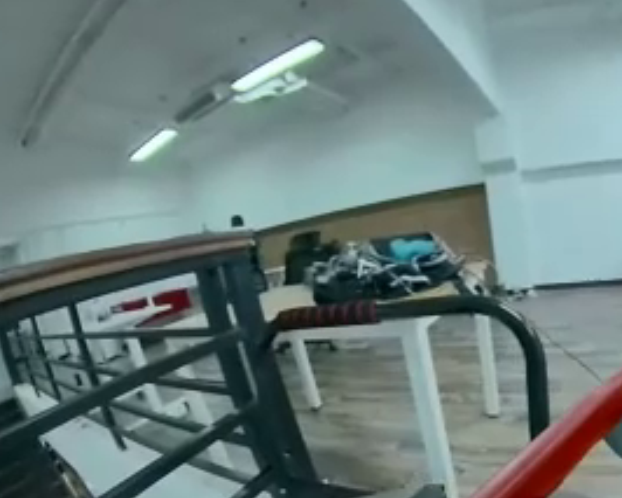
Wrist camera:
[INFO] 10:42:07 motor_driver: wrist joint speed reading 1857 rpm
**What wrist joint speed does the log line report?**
The log line reports a wrist joint speed of 1857 rpm.

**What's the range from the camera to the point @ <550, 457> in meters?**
0.06

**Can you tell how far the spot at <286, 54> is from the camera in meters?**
3.55

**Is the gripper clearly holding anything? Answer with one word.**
No

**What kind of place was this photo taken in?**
An indoor room with white walls

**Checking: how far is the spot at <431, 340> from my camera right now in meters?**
2.79

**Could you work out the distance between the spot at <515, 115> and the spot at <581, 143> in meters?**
0.81

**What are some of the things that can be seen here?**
Black metal railing, tables, cluttered pile, ceiling lights, red bar

